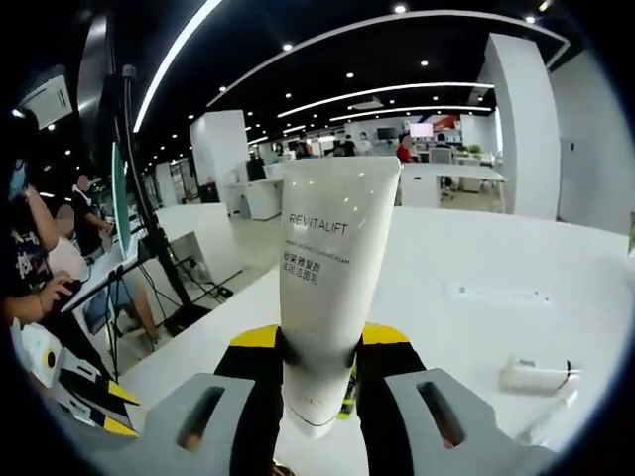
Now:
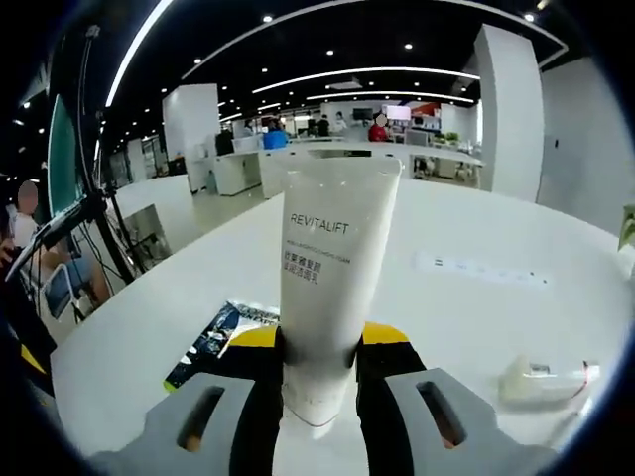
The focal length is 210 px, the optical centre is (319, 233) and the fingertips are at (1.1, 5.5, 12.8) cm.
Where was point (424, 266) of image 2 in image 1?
[451, 294]
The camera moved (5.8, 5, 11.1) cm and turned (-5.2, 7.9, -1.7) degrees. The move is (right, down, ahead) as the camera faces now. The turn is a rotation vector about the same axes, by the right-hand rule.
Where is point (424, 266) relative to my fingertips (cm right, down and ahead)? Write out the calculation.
In image 1: (451, 294)
Lens distortion: too large to triangulate
Estimated depth ≈ 29.1 cm
Right of the camera ≈ 16.1 cm
Down from the camera ≈ 5.0 cm
From the fingertips = (right, down, depth) - fingertips = (16.1, 5.0, 29.1) - (1.1, 5.5, 12.8) = (15.0, -0.5, 16.3) cm
Would closing now pinch that exact spot? no
